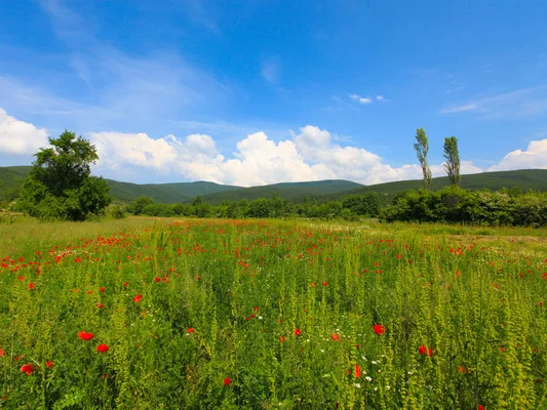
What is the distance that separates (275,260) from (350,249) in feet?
7.18

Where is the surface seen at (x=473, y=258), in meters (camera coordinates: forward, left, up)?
(7.71, -5.76, -1.57)

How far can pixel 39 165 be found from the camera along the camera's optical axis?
888 inches

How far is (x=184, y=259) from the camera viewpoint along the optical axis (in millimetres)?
5819

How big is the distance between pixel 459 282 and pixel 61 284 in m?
7.54

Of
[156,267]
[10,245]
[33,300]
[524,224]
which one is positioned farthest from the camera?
[524,224]

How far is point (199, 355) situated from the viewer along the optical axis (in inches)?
109

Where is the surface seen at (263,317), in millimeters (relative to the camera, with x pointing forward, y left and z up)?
(3662, 154, -1612)

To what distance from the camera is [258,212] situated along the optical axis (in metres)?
67.6

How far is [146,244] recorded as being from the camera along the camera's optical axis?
25.4 feet

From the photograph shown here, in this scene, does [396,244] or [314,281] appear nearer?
[314,281]

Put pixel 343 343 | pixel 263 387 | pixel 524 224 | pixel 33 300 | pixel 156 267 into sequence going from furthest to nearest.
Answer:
pixel 524 224, pixel 156 267, pixel 33 300, pixel 343 343, pixel 263 387

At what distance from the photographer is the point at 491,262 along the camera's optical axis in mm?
6858

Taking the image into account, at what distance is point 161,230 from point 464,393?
31.8 ft

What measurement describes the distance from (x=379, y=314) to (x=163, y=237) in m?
7.44

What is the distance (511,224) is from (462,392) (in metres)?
27.7

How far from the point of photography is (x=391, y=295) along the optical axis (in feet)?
14.5

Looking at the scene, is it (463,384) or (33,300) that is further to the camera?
(33,300)

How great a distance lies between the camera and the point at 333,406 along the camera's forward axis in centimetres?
197

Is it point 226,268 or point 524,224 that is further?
point 524,224

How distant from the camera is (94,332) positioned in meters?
2.79

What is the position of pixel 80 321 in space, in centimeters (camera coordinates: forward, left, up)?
(297, 231, -140)

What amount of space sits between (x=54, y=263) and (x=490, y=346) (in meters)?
8.06
